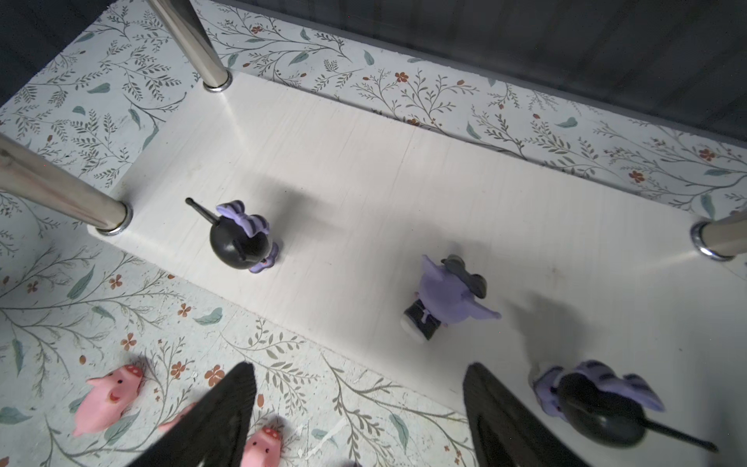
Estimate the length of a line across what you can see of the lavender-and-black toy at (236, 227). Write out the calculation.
Actual size ≈ 3.5 cm
Edges: (210, 243), (259, 215)
Size in the image = sqrt((259 - 210)^2 + (243 - 215)^2) = 56 px
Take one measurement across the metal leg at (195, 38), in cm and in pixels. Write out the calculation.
Actual size ≈ 2.5 cm
Edges: (181, 48), (205, 32)
Size in the image = sqrt((205 - 181)^2 + (48 - 32)^2) = 29 px
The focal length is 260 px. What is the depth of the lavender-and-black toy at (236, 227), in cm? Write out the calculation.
Depth = focal length * actual size / size in the image = 260 * 3.5 / 56 = 16.2 cm
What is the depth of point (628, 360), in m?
0.18
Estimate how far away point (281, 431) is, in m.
0.22
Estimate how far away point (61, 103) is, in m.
0.36
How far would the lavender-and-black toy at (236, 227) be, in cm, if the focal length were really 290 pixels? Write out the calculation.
Depth = focal length * actual size / size in the image = 290 * 3.5 / 56 = 18.1 cm
